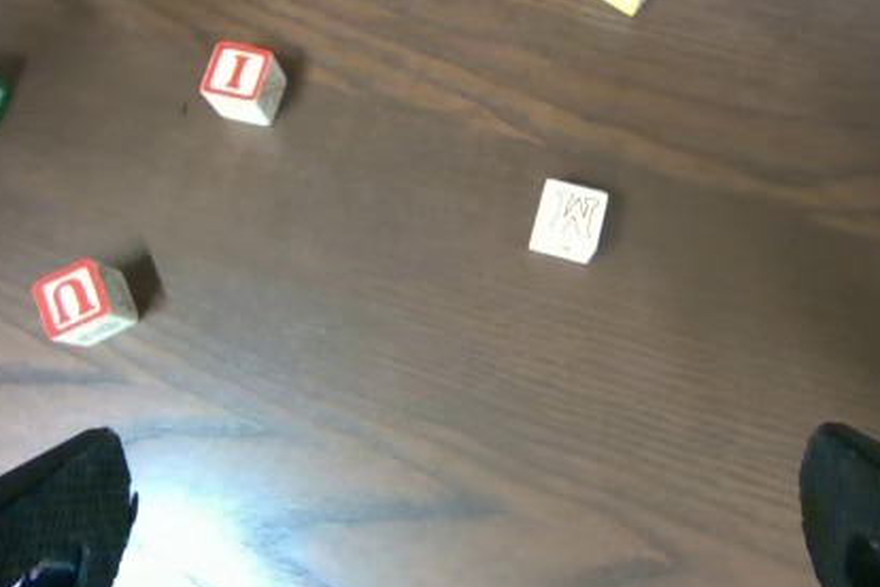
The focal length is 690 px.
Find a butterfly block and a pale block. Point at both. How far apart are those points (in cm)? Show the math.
Butterfly block: at (86, 303), depth: about 32.0 cm
Pale block: at (572, 209), depth: about 32.5 cm
Difference in the image plane: about 23.1 cm
Depth difference = 32.5 - 32.0 = 0.5 cm
Distance = sqrt(difference in the image plane^2 + depth difference^2) = sqrt(23.1^2 + 0.5^2) = 23.1 cm
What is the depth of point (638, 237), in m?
0.35
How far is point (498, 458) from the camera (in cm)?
32.4
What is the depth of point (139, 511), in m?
0.32
